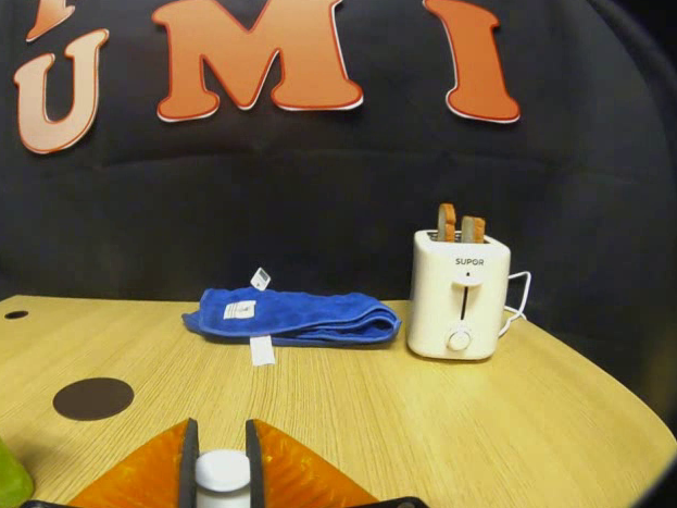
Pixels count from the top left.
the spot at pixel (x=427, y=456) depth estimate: 24 cm.
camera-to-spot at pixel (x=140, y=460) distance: 9 cm.
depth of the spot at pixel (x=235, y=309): 54 cm.
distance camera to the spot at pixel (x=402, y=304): 63 cm.
